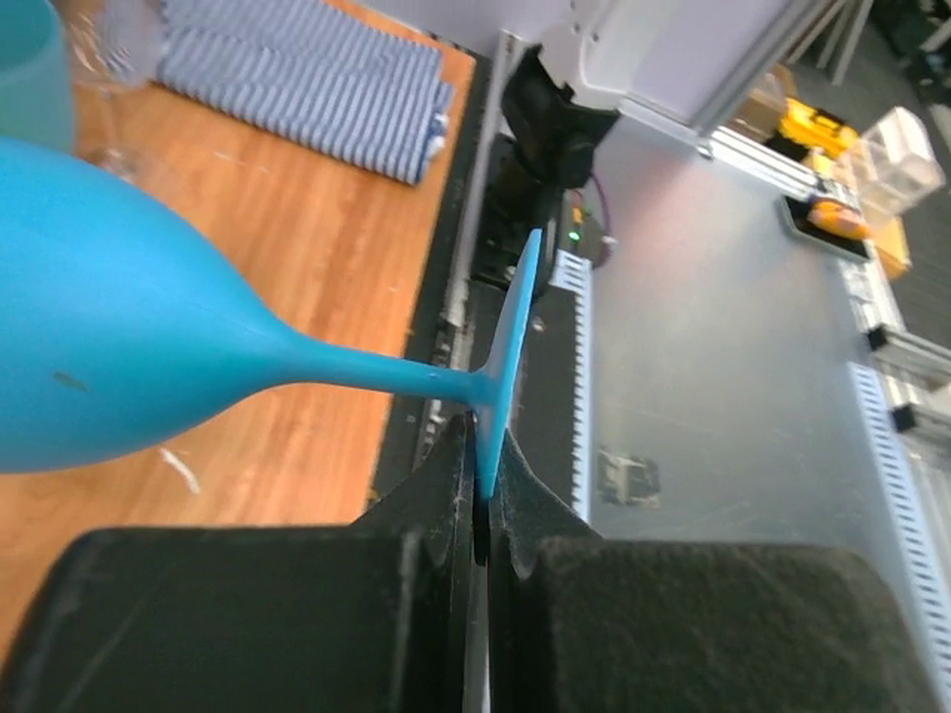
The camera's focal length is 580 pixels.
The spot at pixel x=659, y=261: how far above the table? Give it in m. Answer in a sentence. It's 0.000 m up.
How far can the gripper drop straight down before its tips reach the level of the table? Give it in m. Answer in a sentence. The tips are 0.239 m up.
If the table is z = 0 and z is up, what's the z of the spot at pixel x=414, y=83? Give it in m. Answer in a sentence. It's 0.015 m up.
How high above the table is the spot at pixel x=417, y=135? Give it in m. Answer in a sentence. It's 0.018 m up.
